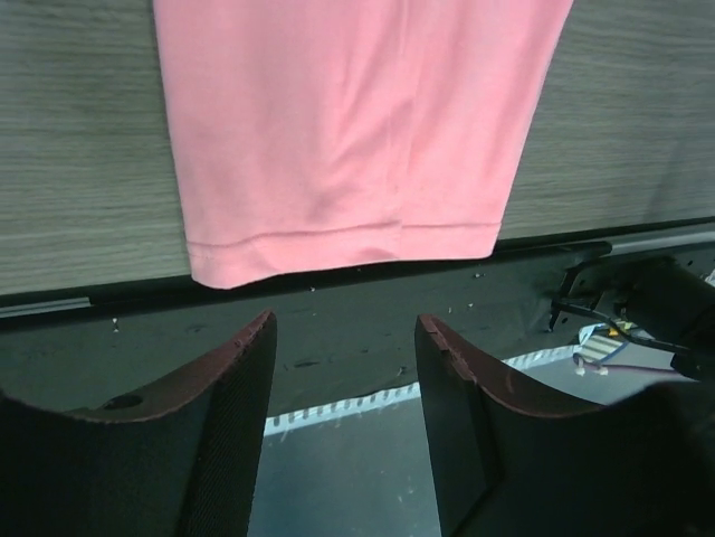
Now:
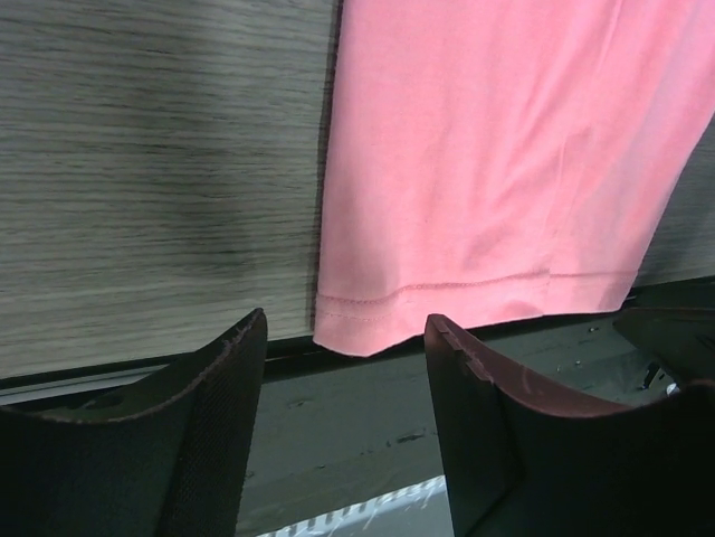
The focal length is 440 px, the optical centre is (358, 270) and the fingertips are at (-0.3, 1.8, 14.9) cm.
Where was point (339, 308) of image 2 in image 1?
[201, 251]
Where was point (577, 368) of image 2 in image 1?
[470, 310]
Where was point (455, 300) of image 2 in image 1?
[307, 245]
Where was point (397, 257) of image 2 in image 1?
[247, 210]
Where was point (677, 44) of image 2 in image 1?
[484, 25]
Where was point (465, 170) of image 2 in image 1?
[295, 139]
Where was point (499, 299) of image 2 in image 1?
[353, 245]
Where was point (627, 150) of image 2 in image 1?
[459, 117]
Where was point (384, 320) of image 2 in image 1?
[240, 261]
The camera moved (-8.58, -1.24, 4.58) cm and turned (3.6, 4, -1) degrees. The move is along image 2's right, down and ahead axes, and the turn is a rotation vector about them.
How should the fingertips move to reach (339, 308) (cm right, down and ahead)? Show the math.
In image 1: (201, 251)
Lens distortion: small
Without the rotation = (201, 251) rotated by (-3.6, -4, 1) degrees = (166, 275)
Disparity in x = 166 - 339 = -173 px
Pixels from centre = 166 - 358 = -192 px
Depth = (focal length * move right - pixels from centre * move ahead) / disparity = (440 * (-8.58) - (-192) * 4.58) / (-173) = (-3775.2 - (-879.36)) / (-173) = -2895.84 / (-173) = 16.7 cm
Right of the camera = (x - centre x) * depth / focal length = (339 - 358) * 16.7 / 440 = -0.7 cm
Down from the camera = (y - centre y) * depth / focal length = (308 - 270) * 16.7 / 440 = 1.4 cm
From the fingertips = (right, down, depth) - fingertips = (-0.7, 1.4, 16.7) - (-0.3, 1.8, 14.9) = (-0.4, -0.4, 1.8) cm
Is that point where the fingertips would close? maybe
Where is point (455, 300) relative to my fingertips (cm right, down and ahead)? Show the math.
In image 1: (307, 245)
Lens distortion: small
Without the rotation = (307, 245) rotated by (-3.6, -4, 1) degrees = (276, 271)
Disparity in x = 276 - 455 = -179 px
Pixels from centre = 276 - 358 = -82 px
Depth = (focal length * move right - pixels from centre * move ahead) / disparity = (440 * (-8.58) - (-82) * 4.58) / (-179) = (-3775.2 - (-375.56)) / (-179) = -3399.64 / (-179) = 19.0 cm
Right of the camera = (x - centre x) * depth / focal length = (455 - 358) * 19.0 / 440 = 4.2 cm
Down from the camera = (y - centre y) * depth / focal length = (300 - 270) * 19.0 / 440 = 1.3 cm
From the fingertips = (right, down, depth) - fingertips = (4.2, 1.3, 19.0) - (-0.3, 1.8, 14.9) = (4.5, -0.5, 4.1) cm
Is that point where the fingertips would close? no
